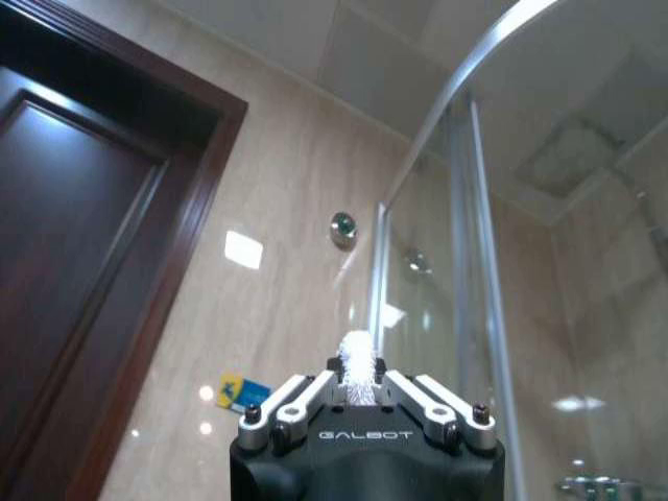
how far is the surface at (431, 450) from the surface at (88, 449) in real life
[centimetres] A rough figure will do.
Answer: 80 cm
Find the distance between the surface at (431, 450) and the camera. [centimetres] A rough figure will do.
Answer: 13 cm
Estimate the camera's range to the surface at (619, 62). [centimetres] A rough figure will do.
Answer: 103 cm
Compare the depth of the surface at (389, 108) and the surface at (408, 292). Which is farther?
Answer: The surface at (389, 108)
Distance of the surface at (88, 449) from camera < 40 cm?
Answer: No
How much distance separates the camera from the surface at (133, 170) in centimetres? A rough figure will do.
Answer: 106 cm
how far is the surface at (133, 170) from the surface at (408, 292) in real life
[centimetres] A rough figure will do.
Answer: 92 cm
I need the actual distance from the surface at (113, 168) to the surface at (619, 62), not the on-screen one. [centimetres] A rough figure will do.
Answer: 158 cm
